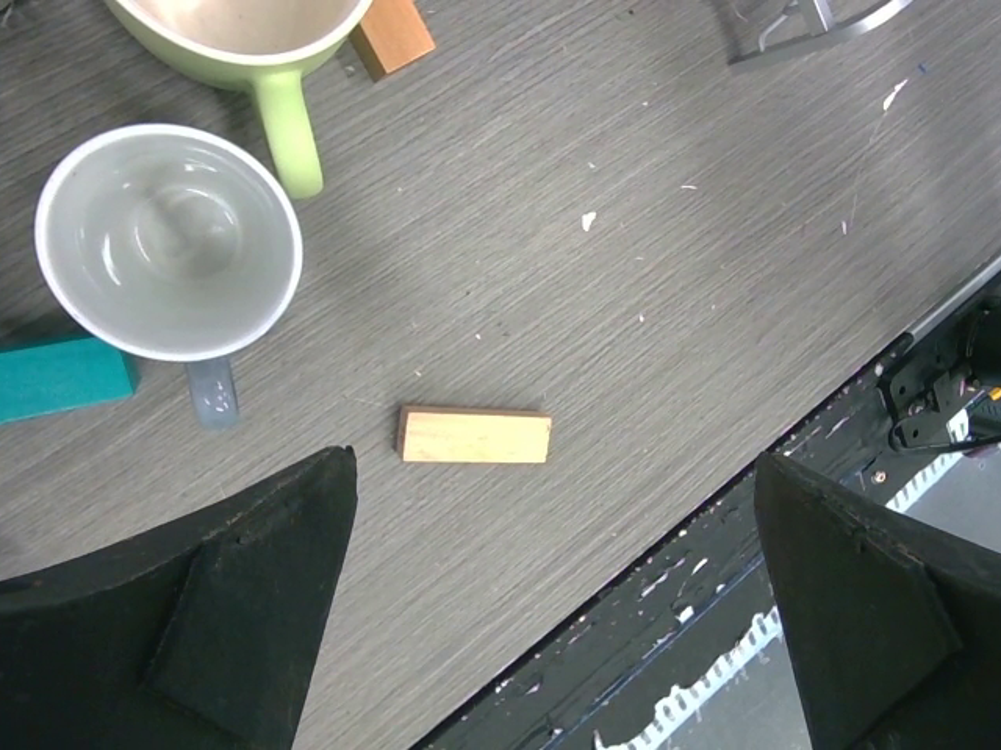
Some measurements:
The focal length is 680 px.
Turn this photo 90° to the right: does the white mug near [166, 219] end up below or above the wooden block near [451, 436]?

Above.

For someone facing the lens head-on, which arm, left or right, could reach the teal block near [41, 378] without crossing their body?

Right.

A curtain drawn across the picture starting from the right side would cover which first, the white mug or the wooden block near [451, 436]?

The wooden block.

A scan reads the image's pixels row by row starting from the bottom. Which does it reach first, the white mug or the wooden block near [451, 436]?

The wooden block.

